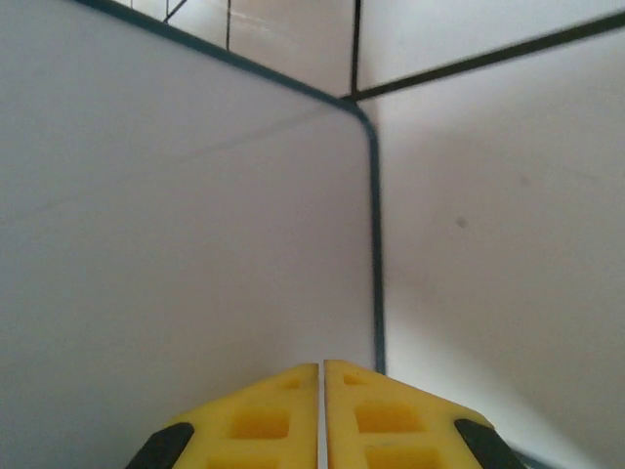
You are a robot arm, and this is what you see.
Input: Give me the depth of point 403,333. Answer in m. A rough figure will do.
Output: About 0.12m
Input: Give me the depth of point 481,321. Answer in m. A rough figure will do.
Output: About 0.10m
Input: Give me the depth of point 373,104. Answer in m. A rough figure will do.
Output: About 0.13m
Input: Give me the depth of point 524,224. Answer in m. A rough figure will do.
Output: About 0.09m
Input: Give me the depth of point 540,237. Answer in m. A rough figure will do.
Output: About 0.09m
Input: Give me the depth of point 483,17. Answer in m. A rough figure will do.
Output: About 0.10m
